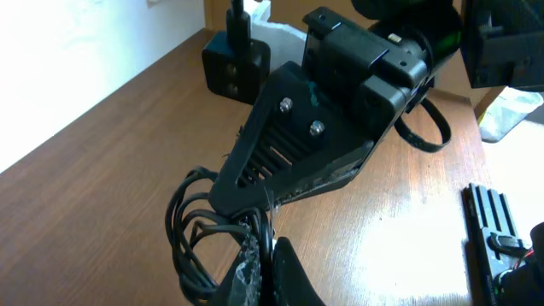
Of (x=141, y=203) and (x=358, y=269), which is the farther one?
(x=141, y=203)

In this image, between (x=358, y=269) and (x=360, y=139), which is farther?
(x=358, y=269)

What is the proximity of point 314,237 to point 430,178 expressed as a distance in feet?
0.888

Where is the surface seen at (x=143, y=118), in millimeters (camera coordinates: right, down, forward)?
(-260, -70, 562)

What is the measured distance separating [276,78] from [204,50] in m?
0.063

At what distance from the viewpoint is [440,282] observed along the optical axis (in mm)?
385

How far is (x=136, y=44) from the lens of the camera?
0.627 metres

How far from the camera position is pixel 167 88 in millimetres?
639

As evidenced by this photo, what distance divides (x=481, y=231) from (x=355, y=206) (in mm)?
189

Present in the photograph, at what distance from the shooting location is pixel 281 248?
3.25 inches

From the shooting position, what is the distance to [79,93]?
53.0 centimetres

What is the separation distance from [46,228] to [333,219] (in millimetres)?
418

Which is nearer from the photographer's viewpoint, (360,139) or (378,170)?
(360,139)

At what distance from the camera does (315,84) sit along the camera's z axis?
14.4cm

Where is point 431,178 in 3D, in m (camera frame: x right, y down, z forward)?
(0.303, 0.048, 0.521)

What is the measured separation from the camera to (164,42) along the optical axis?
71.8 centimetres

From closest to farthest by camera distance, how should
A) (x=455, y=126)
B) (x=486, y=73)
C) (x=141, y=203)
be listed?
(x=486, y=73) → (x=141, y=203) → (x=455, y=126)

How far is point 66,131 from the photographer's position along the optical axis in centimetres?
51.7

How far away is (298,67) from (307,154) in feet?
0.160

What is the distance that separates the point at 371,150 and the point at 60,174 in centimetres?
50.6

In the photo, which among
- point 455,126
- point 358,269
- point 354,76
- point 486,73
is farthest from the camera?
point 455,126

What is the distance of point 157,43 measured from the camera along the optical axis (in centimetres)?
69.4

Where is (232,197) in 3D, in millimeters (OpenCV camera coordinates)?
(-18, 21, 131)
